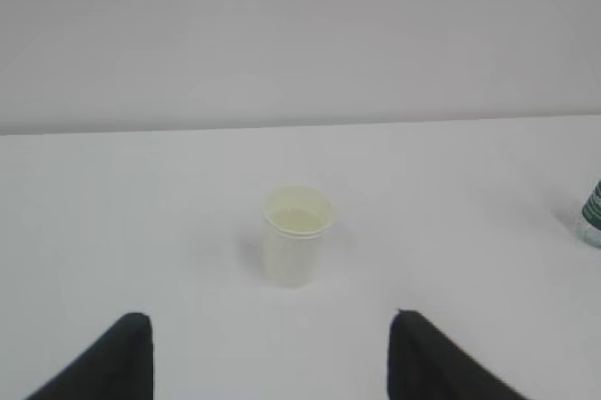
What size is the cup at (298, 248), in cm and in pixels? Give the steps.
Physical span ≈ 9.8 cm
Edge pixels: (298, 186), (298, 286)
Span in the image = 286 - 186 = 100 px
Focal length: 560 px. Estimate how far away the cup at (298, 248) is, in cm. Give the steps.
Distance from the camera = focal length · physical span / span in the image = 560 · 9.8 / 100 = 54.9 cm
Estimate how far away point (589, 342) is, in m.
0.530
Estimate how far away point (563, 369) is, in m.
0.502
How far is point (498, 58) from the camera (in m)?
0.803
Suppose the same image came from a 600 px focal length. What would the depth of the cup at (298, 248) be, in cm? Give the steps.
Distance from the camera = focal length · physical span / span in the image = 600 · 9.8 / 100 = 58.8 cm
